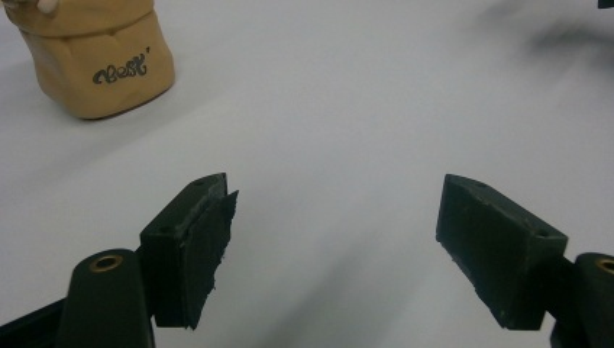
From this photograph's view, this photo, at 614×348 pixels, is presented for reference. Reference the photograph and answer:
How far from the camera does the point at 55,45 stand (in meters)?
0.17

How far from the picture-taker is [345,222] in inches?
7.36

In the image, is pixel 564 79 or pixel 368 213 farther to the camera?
pixel 564 79

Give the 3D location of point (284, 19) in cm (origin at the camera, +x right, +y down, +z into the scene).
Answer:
(-2.4, -16.1, 32.5)

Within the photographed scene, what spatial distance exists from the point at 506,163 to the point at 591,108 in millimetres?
130

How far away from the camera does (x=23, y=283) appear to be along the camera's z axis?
15.1cm

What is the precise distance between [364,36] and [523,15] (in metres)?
0.22

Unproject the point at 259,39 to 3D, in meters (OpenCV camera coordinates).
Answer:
(-0.045, -0.128, 0.299)

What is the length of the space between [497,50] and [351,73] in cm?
17.3

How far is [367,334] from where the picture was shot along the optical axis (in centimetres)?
15.1

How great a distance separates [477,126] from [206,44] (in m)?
0.24

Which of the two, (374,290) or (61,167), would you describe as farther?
(61,167)

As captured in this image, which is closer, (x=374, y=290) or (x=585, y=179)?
(x=374, y=290)

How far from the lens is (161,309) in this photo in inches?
2.70

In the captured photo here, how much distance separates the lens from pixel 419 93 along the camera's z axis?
270 mm

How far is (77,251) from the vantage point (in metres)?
0.16

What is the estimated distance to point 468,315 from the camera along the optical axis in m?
0.16
